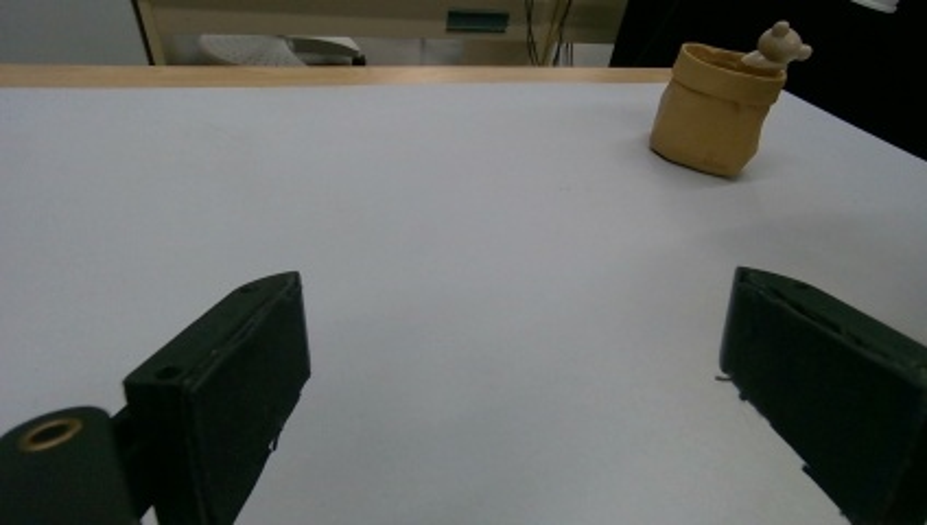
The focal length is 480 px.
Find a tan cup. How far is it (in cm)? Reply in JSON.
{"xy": [722, 92], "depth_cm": 33.3}
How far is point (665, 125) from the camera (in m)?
0.367
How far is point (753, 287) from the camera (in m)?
0.083
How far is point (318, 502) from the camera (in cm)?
15.0
